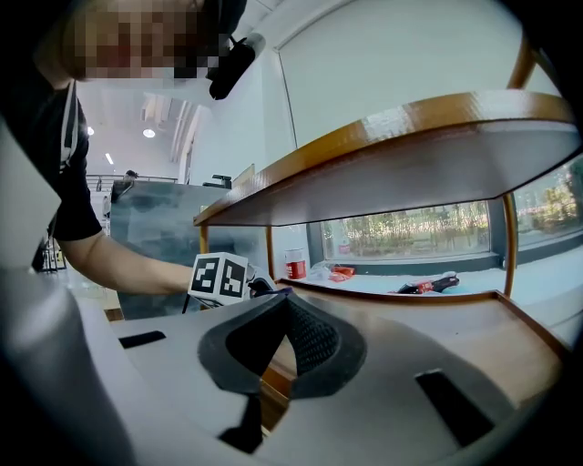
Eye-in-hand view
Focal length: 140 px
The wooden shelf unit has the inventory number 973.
Query: Distance of the red can at (295, 264) from the lens?
Result: ~567 mm.
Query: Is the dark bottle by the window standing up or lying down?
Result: The bottle is lying on its side.
Query: Work out how far the spot at pixel (205, 114) is from the camera's viewpoint.
Result: ~1709 mm.
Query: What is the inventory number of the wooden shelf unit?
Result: Number 973
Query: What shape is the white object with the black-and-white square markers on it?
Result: It is shaped like a cube.
Query: What depth does the camera see the spot at pixel (278, 184) at?
Result: ~117 mm.
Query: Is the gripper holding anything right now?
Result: Nothing that can be seen
Query: what is distance of the top board at (383, 146) to the camera
Result: ~64 mm.
